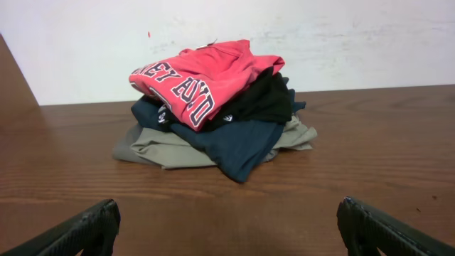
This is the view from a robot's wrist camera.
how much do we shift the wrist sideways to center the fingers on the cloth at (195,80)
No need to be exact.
50 millimetres left.

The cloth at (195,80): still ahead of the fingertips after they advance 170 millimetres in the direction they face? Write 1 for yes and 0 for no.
1

